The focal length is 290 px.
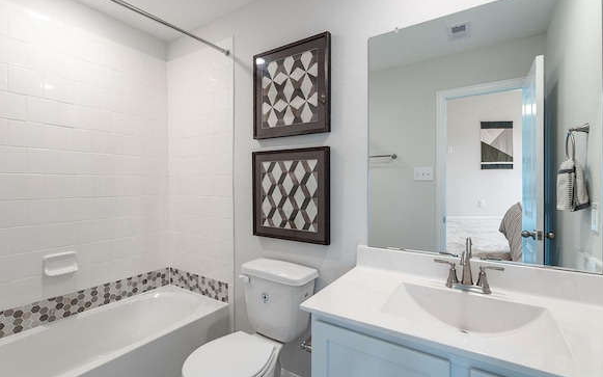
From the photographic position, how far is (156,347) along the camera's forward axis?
1.67 metres

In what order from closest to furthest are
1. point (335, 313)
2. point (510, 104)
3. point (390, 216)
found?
point (335, 313) → point (510, 104) → point (390, 216)

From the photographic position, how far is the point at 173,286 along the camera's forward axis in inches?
96.2

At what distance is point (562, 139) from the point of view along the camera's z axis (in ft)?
3.76

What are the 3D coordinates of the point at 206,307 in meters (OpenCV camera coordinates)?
(-0.68, 0.85, 2.06)

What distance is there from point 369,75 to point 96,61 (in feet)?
6.18

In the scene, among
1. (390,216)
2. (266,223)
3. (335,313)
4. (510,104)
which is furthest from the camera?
(266,223)

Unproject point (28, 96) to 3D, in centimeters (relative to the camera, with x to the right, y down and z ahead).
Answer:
(-162, -55, 171)

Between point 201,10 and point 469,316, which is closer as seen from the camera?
point 469,316

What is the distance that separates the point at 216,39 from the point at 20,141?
1.39 meters

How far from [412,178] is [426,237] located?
0.30 metres

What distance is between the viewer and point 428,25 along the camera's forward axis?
138 cm

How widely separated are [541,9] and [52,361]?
3.08m

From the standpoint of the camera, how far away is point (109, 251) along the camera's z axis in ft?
6.91

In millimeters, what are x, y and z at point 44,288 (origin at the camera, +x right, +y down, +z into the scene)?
(-1596, 617, 1789)

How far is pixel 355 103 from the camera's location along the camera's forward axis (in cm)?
155

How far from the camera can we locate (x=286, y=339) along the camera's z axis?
63.9 inches

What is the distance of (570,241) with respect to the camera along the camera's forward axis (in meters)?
1.14

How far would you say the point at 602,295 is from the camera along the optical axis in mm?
1053

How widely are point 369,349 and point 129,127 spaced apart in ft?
7.26

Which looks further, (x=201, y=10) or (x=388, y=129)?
(x=201, y=10)

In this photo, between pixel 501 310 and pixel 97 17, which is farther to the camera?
pixel 97 17

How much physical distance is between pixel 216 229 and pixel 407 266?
1372 millimetres
